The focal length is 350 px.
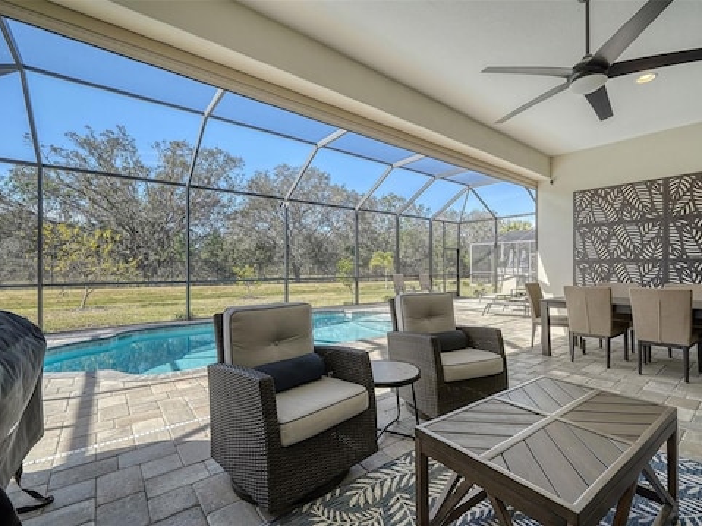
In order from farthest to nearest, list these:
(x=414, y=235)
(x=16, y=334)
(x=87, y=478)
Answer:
(x=414, y=235), (x=87, y=478), (x=16, y=334)

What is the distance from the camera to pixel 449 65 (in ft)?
11.3

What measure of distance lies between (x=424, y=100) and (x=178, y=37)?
2.62 meters

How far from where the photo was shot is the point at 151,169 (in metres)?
7.18

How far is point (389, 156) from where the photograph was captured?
6101mm

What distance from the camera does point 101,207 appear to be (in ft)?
23.0

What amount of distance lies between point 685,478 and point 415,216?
7859 millimetres

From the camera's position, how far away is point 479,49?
3127 millimetres

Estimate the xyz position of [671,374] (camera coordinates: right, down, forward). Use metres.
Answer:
(3.48, 1.20, 3.50)

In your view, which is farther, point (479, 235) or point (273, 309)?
point (479, 235)

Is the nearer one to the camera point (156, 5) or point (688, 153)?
point (156, 5)

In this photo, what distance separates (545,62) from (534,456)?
3.62 metres

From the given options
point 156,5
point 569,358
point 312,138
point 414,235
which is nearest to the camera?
point 156,5

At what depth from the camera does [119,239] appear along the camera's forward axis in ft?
23.6

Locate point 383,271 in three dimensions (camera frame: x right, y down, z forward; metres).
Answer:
(0.90, 0.23, 9.12)

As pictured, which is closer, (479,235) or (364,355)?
(364,355)

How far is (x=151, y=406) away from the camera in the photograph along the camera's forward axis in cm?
303

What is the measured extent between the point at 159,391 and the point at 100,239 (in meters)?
5.03

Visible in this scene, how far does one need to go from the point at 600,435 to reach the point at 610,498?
361 mm

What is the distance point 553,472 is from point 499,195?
8.51 meters

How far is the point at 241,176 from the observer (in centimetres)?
789

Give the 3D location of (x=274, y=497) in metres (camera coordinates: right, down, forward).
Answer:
(-0.35, 1.09, 1.64)

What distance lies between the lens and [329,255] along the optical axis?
876cm
